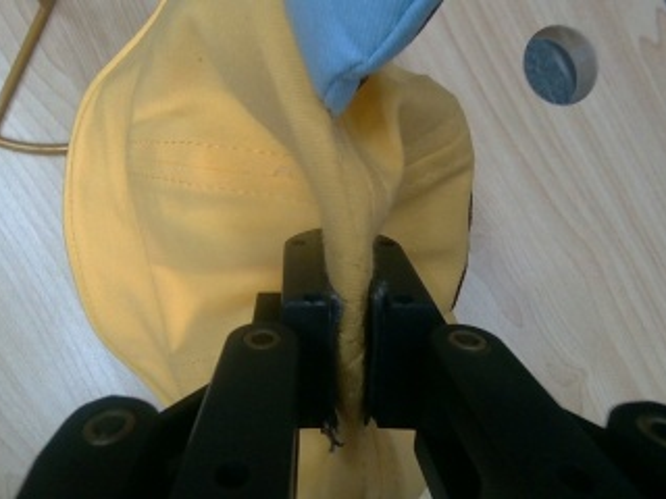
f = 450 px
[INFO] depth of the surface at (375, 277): 8.8 cm
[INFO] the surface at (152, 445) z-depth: 5.5 cm
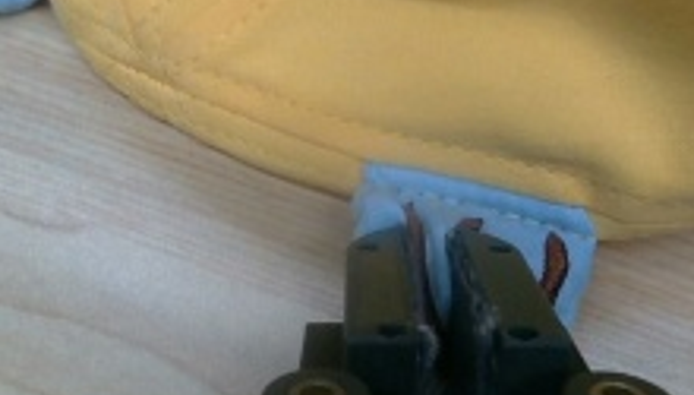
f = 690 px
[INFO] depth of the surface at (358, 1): 11.9 cm
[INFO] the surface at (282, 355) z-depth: 11.3 cm
